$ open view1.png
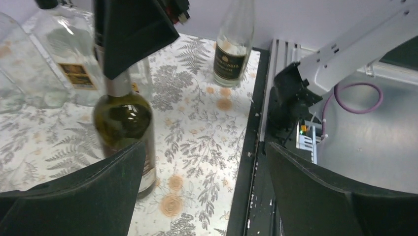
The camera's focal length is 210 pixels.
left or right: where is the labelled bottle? left
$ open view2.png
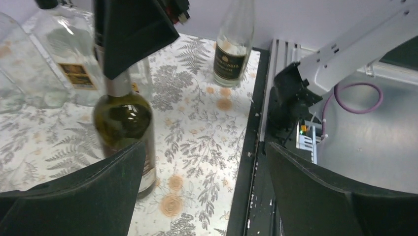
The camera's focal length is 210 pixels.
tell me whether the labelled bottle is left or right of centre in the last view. left
